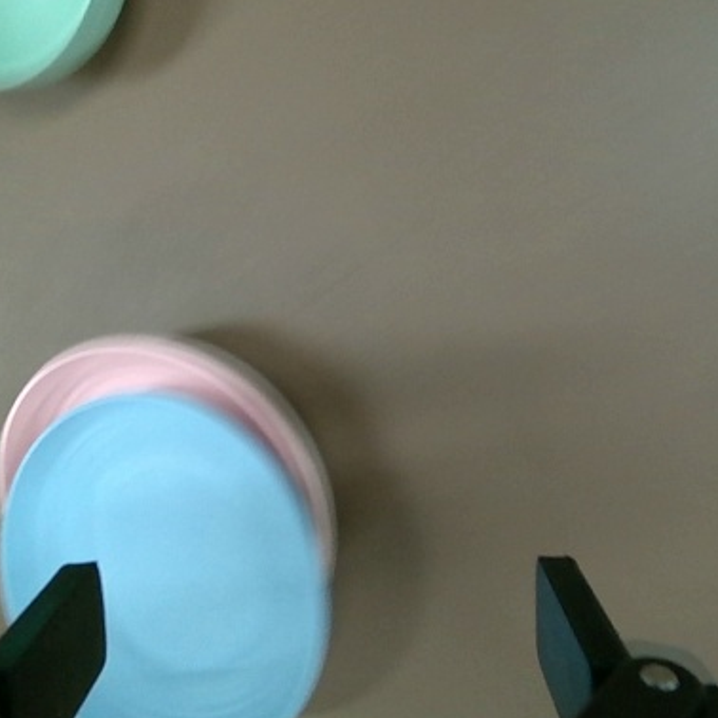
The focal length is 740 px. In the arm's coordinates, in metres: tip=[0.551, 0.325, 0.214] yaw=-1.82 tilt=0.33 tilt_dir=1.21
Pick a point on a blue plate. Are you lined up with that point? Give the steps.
Blue plate: pixel (166, 568)
Spot straight below the gripper: (478, 393)
Offset right in the picture ≈ -0.145 m
Offset up in the picture ≈ -0.084 m
Picture right, in the arm's axes = (cos(yaw), sin(yaw)) = (cos(-1.82), sin(-1.82)) = (-0.247, -0.969)
Picture up, in the arm's axes = (-sin(yaw), cos(yaw)) = (0.969, -0.247)
Move = offset right · picture right + offset up · picture up = -0.145 · (-0.247, -0.969) + (-0.084) · (0.969, -0.247) = (-0.046, 0.161) m
New position = tip + move = (0.551, 0.325) + (-0.046, 0.161) = (0.505, 0.486) m
Distance to move = √((-0.046)² + 0.161²) = 0.167 m
Lined up (within 0.02 m)? 0.167 ≥ 0.02, so no
